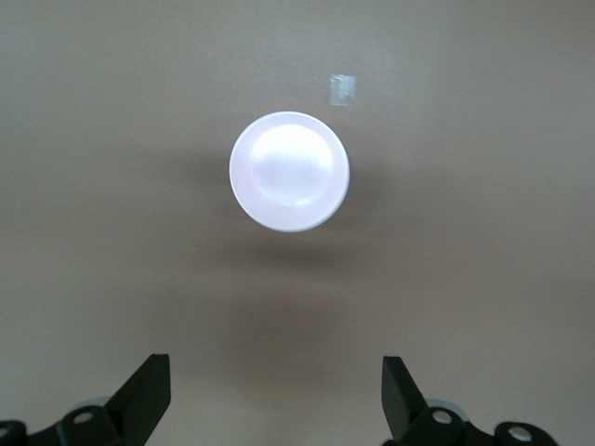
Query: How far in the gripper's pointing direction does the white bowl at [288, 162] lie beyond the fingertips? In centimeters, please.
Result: about 24.4 cm
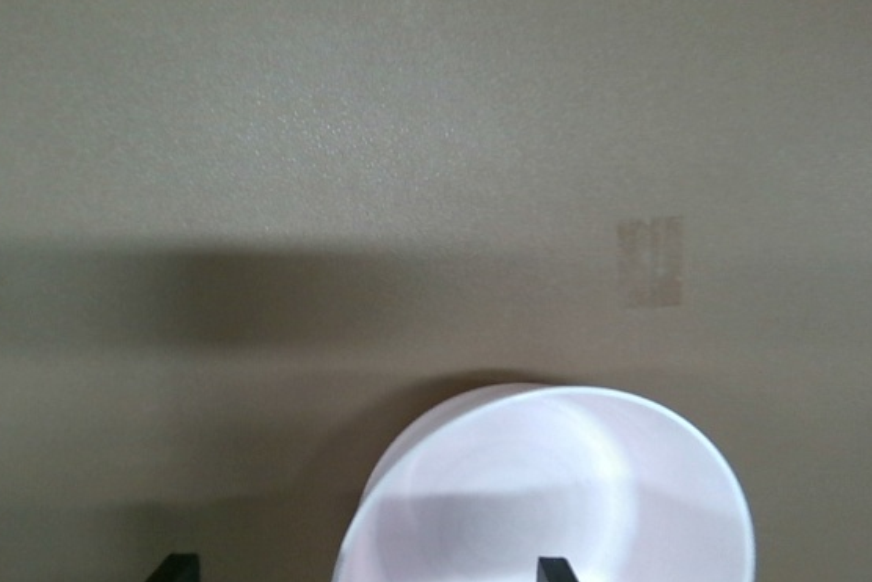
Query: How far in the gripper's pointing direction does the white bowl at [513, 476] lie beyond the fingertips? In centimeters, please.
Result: about 3.6 cm
